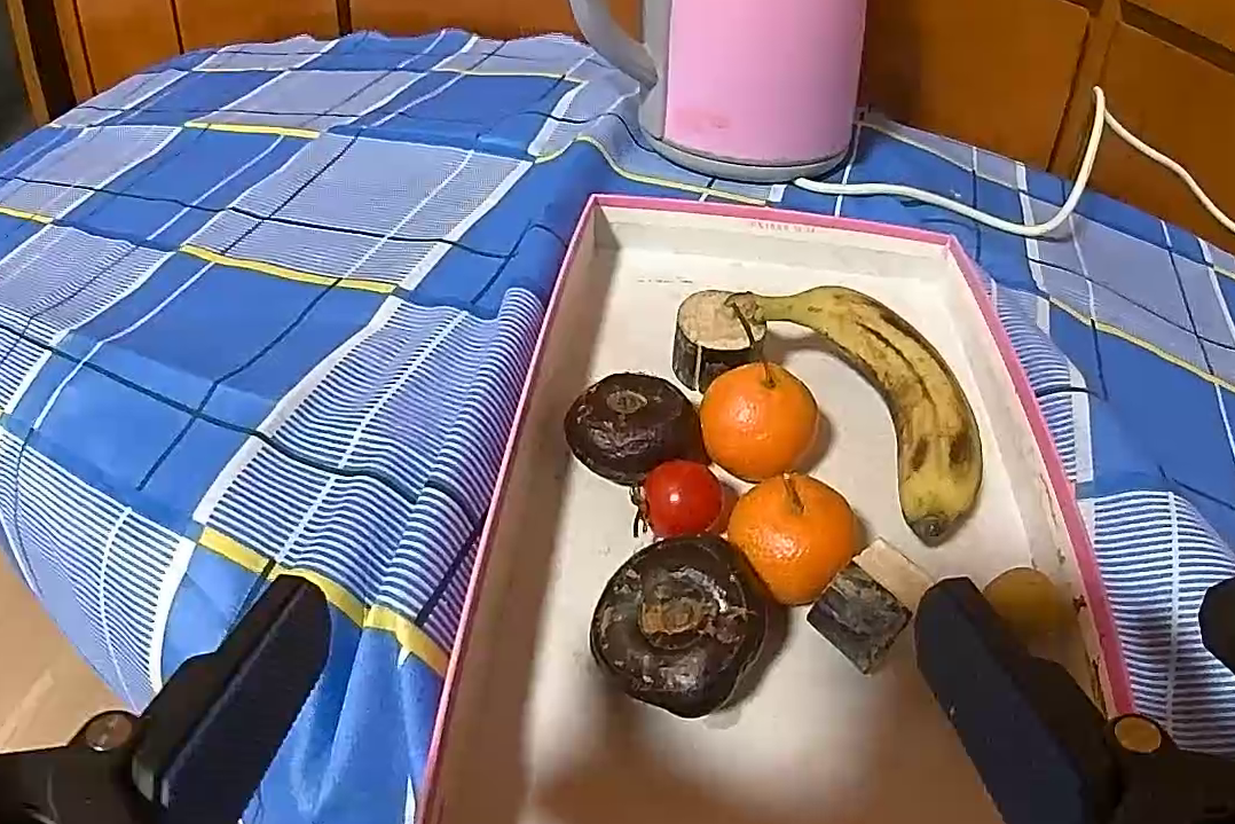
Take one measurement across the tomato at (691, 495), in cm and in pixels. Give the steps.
Real size ≈ 2.4 cm
Edges: (644, 502), (724, 491)
Size in pixels = sqrt((724 - 644)^2 + (502 - 491)^2) = 81 px
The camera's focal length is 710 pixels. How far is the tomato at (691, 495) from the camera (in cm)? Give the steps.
Depth = focal length * real size / size in pixels = 710 * 2.4 / 81 = 21.0 cm
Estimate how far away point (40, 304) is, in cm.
31.1
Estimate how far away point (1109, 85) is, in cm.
42.9
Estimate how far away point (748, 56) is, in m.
0.36
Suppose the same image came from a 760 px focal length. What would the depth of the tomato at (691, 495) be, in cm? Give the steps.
Depth = focal length * real size / size in pixels = 760 * 2.4 / 81 = 22.5 cm
